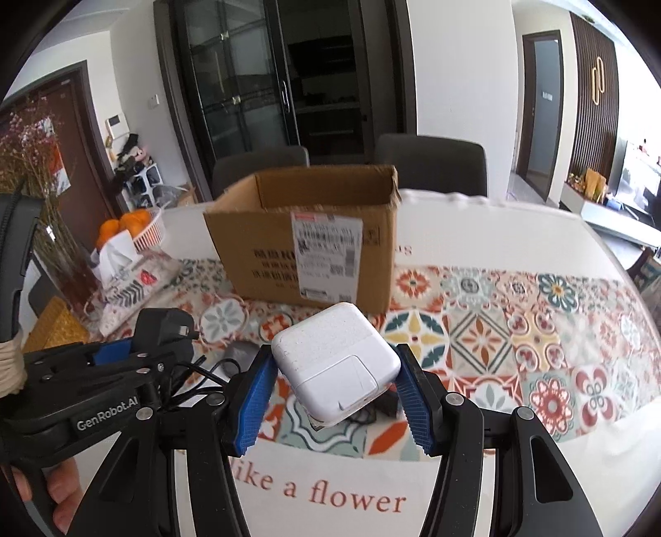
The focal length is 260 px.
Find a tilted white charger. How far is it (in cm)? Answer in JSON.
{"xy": [337, 365], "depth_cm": 9.6}
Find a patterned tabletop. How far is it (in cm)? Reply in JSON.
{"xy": [537, 326], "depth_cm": 27.9}
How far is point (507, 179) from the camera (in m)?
1.209
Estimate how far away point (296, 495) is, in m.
0.184
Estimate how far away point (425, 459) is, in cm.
19.6
